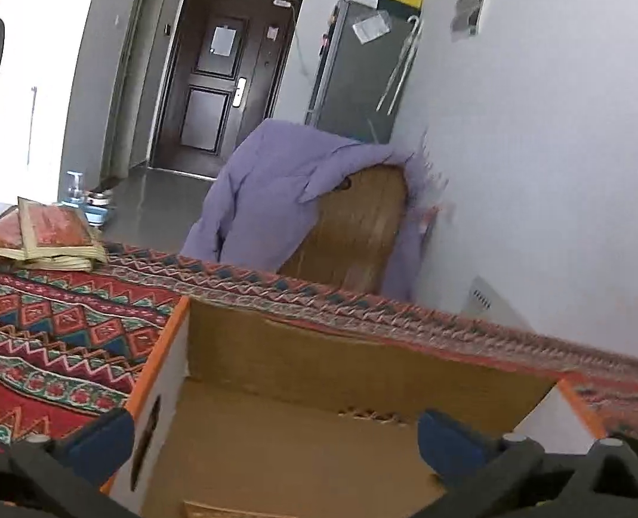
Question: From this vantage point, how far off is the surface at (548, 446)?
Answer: 12.4 inches

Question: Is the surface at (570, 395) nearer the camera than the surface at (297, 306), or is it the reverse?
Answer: the surface at (570, 395)

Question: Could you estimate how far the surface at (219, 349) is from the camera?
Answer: 12.4 inches

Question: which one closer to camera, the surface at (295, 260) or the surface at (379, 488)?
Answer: the surface at (379, 488)

